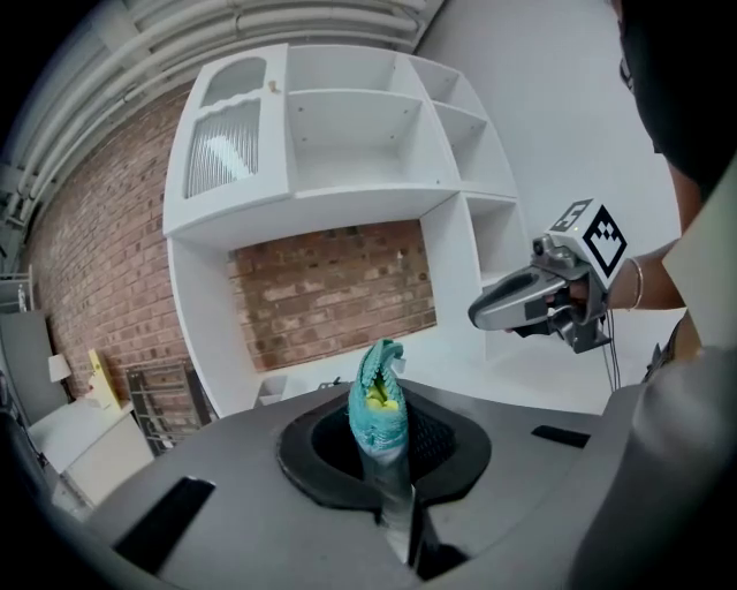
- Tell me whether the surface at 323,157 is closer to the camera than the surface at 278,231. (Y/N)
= N
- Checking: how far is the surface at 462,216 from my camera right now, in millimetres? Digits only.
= 415
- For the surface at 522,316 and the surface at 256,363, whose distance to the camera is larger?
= surface at 256,363
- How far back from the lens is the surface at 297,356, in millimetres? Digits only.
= 609
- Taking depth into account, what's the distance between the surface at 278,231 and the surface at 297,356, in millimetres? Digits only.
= 448
